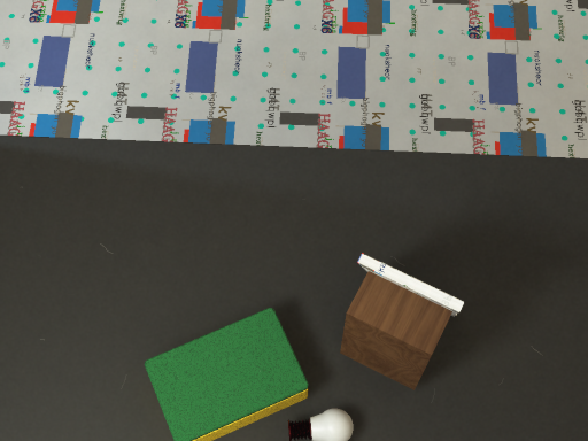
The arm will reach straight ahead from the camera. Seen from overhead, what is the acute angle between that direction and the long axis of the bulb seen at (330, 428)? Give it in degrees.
86 deg

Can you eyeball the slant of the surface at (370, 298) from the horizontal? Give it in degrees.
0 deg

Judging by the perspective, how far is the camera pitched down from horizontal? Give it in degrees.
66 deg

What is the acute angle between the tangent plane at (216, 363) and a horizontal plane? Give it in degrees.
0 deg

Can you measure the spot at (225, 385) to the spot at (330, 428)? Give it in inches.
3.3 in

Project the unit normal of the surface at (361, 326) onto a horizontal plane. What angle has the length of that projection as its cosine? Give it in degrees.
1 deg

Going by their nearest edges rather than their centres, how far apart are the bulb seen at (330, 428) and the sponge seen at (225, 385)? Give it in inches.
0.5 in

